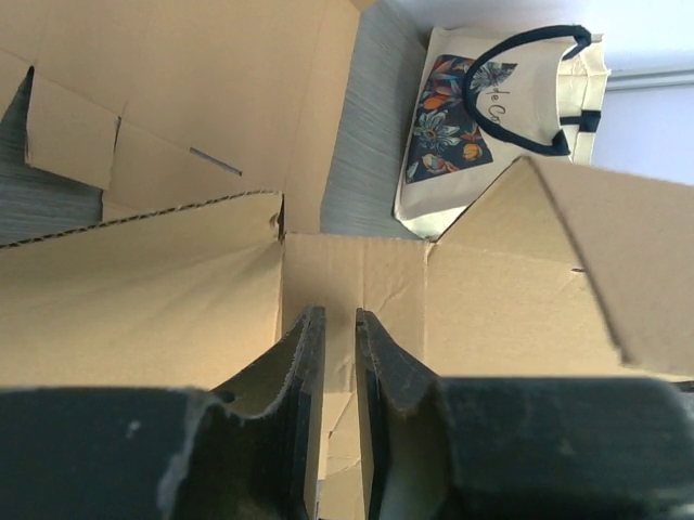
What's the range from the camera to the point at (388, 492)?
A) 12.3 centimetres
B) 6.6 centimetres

B)

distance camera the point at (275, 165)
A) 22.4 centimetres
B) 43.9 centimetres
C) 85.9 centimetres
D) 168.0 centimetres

B)

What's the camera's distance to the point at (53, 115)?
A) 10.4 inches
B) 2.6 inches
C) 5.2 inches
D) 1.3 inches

A)

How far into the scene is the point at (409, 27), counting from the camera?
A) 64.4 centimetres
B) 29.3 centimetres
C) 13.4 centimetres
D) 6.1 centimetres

A)

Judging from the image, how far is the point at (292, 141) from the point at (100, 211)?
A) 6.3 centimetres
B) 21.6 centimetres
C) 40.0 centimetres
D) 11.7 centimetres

B)

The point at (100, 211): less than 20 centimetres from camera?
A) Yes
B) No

B)

